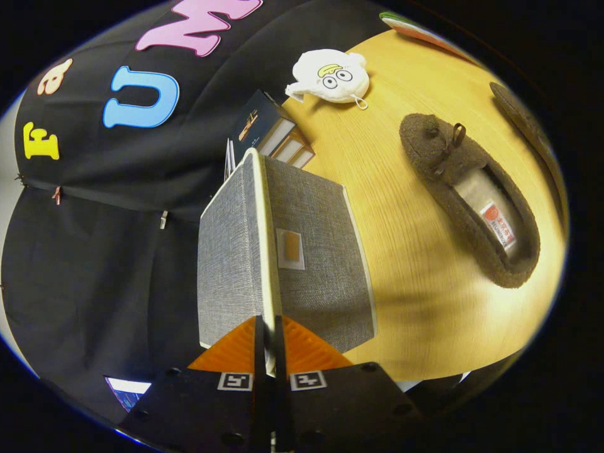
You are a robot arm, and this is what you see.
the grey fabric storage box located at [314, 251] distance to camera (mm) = 211
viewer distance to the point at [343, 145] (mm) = 361
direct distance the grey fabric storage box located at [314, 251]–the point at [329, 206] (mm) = 91
